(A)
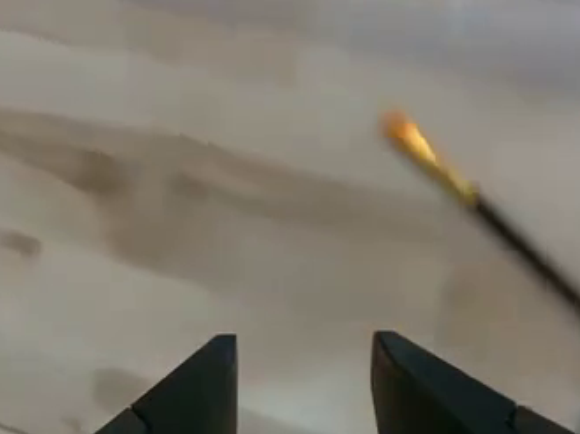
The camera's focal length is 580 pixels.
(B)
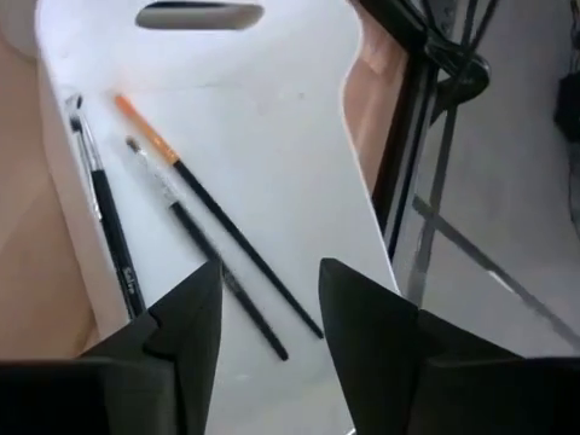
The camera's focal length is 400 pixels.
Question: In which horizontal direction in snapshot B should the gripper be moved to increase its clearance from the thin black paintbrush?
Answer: right

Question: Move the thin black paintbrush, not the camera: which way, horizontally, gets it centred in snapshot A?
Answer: left

